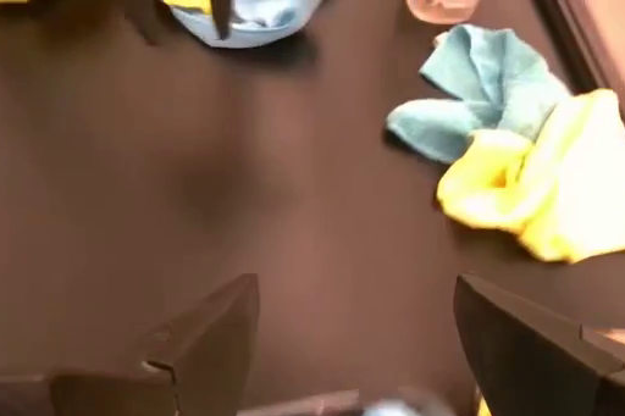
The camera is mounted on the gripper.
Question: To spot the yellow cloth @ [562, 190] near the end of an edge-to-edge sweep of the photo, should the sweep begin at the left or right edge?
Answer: Left.

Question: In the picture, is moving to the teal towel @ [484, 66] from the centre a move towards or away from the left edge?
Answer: Away from.

